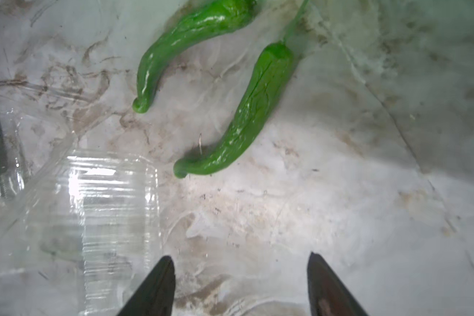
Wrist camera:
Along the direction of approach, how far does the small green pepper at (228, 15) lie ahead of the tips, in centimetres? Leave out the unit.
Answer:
7.1
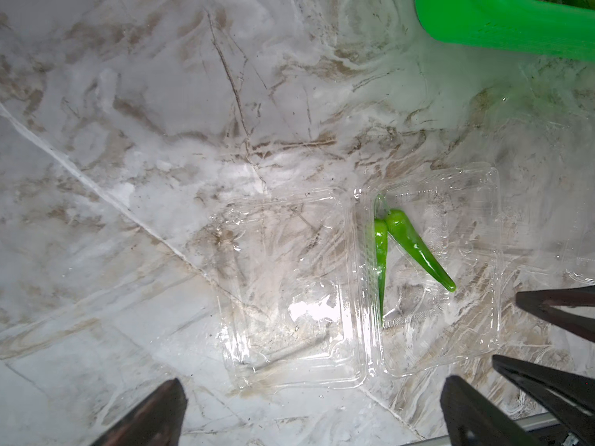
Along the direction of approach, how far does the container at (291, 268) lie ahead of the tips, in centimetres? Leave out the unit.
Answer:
15.4
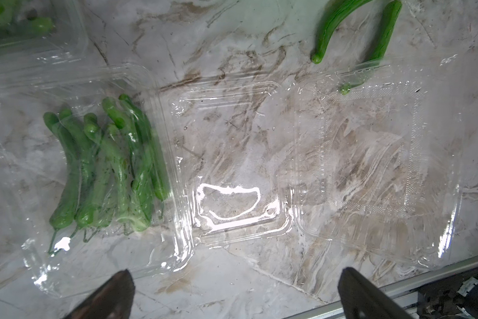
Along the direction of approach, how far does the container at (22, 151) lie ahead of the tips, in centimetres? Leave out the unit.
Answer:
12.9
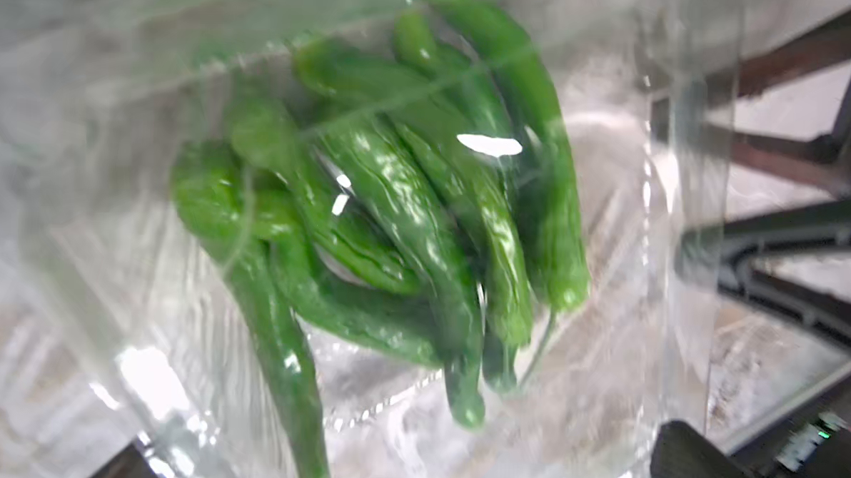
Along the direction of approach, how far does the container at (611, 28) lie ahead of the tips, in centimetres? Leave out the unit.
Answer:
10.8
